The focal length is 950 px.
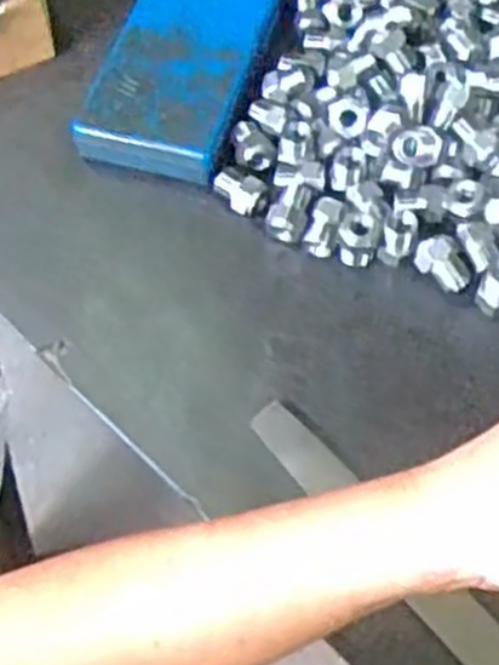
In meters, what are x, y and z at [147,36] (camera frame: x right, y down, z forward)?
(-0.065, -0.188, 0.587)

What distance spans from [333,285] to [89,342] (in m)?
0.139

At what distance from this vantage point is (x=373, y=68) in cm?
56.0

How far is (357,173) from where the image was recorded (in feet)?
1.761

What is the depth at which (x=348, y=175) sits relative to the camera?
0.538 m

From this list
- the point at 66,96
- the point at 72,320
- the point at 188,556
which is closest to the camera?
the point at 188,556

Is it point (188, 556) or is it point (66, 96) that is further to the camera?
point (66, 96)

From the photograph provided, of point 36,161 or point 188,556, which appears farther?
point 36,161

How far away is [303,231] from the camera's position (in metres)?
0.525

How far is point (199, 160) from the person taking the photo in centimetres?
54.4

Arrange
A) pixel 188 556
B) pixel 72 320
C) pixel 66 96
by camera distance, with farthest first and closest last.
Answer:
pixel 66 96 > pixel 72 320 > pixel 188 556

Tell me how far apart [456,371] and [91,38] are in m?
0.325

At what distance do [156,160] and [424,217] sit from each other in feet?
0.507

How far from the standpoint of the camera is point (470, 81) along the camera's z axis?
1.820 feet

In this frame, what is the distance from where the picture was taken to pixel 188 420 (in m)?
0.499

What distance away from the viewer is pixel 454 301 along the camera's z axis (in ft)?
1.705

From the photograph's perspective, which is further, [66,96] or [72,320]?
[66,96]

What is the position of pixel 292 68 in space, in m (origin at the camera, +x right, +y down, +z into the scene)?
(0.027, -0.164, 0.578)

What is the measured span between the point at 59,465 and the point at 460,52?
74.4 cm

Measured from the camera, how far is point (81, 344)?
52.5cm

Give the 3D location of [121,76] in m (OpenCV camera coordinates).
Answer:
(-0.078, -0.156, 0.568)

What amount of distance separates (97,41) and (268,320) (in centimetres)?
23.6

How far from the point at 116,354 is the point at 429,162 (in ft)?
0.661
